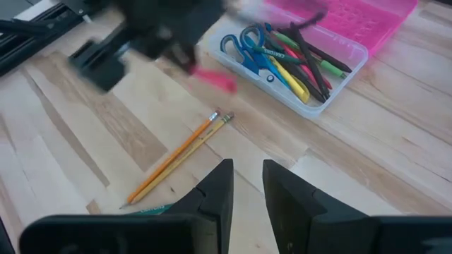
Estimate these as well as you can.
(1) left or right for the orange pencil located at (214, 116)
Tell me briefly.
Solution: My answer: left.
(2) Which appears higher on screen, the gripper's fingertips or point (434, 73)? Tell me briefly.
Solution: Point (434, 73) is higher in the camera image.
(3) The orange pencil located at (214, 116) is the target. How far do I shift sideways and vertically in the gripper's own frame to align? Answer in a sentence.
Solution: The gripper should go 2.9 cm left and 4.9 cm down.
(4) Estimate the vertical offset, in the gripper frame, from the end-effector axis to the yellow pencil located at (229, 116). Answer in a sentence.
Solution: The gripper's vertical error to the yellow pencil located at (229, 116), expressed in its own frame, is 4.8 cm down.
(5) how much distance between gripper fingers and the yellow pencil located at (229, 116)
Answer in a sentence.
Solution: That's about 24.1 cm.
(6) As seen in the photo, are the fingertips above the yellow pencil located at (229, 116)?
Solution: No.
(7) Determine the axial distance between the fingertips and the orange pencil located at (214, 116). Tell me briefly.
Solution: Roughly 23.8 cm ahead of the tips.
